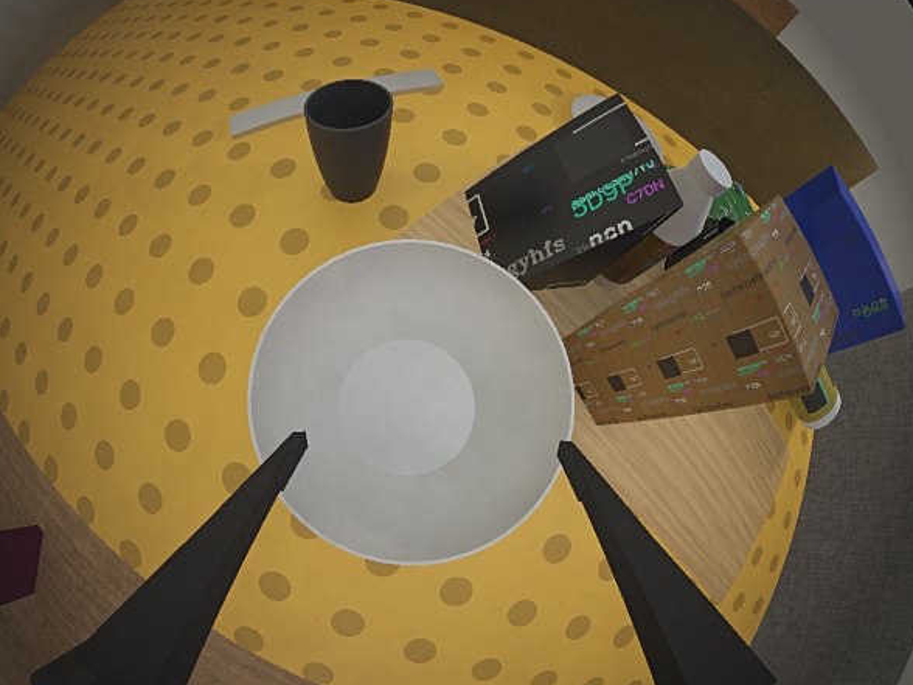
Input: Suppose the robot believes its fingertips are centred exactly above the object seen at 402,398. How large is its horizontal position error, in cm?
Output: Around 2.5 cm
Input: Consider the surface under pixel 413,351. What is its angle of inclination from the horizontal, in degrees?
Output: Around 0°
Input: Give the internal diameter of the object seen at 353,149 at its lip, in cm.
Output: Around 5.5 cm
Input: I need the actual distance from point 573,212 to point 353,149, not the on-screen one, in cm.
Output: Around 15.4 cm
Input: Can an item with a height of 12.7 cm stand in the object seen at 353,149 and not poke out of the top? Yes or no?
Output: No
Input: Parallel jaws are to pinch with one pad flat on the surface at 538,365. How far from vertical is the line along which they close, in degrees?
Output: Around 68°
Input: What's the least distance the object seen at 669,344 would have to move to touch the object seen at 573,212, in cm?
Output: Around 2.7 cm
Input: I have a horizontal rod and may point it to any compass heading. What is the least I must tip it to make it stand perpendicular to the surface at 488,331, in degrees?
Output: Around 31°
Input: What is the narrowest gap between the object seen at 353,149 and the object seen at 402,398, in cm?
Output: Around 7.7 cm
